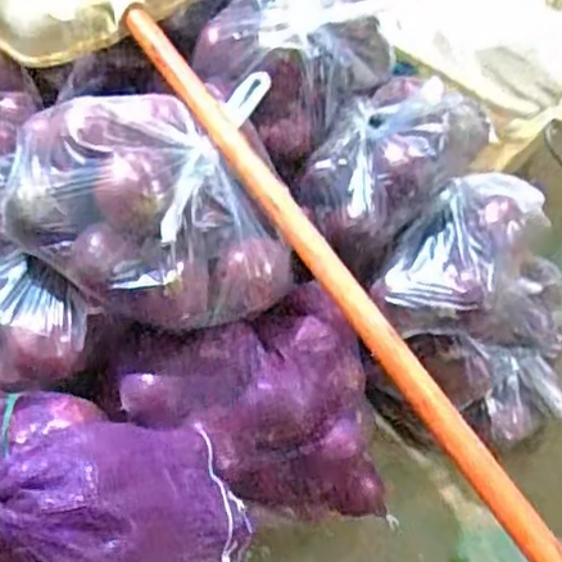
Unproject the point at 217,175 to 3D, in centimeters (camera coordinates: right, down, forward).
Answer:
(-8.6, -13.3, 102.9)

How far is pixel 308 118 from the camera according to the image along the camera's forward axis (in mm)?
1194

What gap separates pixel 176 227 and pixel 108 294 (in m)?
0.122

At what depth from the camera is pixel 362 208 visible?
1185 millimetres

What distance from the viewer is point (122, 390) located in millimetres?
1020

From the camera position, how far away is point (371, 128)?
1.231m

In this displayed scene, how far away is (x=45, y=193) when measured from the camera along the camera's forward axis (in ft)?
3.158

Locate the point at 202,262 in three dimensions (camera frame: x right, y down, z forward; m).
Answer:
(-0.101, -0.022, 0.981)

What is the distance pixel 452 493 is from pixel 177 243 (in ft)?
2.208

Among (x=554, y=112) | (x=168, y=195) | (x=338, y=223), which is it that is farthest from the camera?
(x=554, y=112)

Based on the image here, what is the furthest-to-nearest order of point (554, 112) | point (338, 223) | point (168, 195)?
point (554, 112) → point (338, 223) → point (168, 195)

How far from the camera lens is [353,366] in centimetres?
110.2

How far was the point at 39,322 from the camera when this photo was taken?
102.7 cm

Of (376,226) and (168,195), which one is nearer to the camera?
(168,195)

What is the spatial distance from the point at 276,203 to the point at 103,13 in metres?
0.404

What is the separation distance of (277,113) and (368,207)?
18.7 cm

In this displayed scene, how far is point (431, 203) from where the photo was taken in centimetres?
118.0

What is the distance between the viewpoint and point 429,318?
3.900 ft

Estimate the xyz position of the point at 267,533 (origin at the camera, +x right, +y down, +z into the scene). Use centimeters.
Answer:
(-2.1, 40.2, 122.4)

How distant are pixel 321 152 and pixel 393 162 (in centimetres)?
10.2

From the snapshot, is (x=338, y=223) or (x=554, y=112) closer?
(x=338, y=223)

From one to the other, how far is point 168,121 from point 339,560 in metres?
0.724
